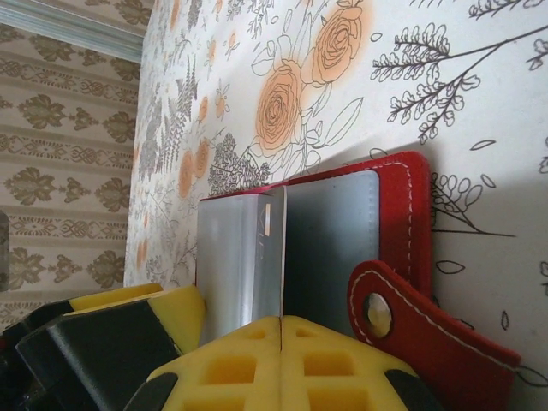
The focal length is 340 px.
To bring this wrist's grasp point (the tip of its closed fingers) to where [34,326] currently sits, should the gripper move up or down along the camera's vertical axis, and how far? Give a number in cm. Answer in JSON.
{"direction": "down", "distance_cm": 3.5}

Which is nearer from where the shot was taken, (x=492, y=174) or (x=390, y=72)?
(x=492, y=174)

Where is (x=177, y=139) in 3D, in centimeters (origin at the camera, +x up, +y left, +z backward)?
(6.1, 9.3, -31.4)

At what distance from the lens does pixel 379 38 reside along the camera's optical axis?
99 millimetres

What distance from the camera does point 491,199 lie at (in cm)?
6.8

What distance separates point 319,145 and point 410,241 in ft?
0.18

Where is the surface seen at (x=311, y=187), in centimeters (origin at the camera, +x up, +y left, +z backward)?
(0.6, -1.2, -11.3)

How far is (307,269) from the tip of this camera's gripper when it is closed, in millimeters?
25

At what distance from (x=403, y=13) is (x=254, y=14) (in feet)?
0.38

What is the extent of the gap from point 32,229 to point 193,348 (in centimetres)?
56.1

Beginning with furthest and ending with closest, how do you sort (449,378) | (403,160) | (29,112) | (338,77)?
(29,112) → (338,77) → (403,160) → (449,378)

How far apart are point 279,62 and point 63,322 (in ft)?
0.46

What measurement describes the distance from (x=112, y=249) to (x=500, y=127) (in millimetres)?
666

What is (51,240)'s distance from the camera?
0.58 m

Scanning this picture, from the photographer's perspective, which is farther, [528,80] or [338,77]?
[338,77]

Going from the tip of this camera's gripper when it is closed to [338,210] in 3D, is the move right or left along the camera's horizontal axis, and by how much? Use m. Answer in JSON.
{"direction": "right", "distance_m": 0.017}

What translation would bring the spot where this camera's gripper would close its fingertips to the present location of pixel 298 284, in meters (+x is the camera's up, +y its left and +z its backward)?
(0.008, -0.006, -0.023)

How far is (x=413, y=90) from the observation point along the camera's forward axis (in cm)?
8.7

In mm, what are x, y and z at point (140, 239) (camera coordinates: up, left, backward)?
(-45, 180, -443)

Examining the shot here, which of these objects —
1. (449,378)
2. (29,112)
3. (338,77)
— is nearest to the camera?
(449,378)

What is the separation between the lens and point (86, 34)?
645mm

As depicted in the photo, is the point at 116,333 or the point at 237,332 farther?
the point at 116,333

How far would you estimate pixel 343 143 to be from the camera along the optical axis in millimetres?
109

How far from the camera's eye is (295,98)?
138 millimetres

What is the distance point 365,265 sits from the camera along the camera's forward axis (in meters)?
0.08

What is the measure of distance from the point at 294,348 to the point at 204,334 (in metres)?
0.11

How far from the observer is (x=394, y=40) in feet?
0.31
